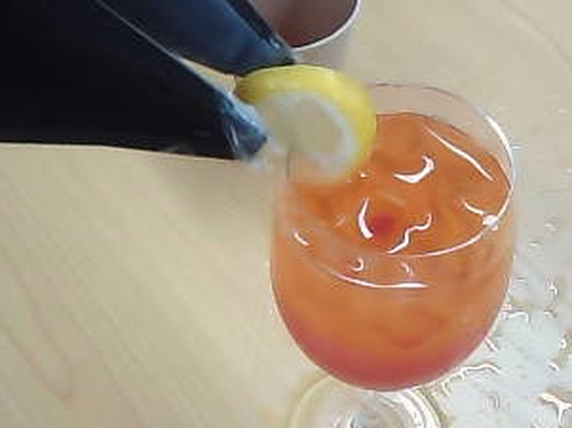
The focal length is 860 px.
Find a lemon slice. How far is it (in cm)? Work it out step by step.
Position in the image: (316, 111)
Opposite edges: (265, 68), (366, 155)
Apparent size = √((366 - 265)² + (155 - 68)²) = 133 px
Real size ≈ 3.8 cm
Distance from the camera = focal length · real size / apparent size = 860 · 3.8 / 133 = 24.6 cm
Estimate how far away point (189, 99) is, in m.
0.215
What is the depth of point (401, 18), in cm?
56.4
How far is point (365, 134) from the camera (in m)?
0.246
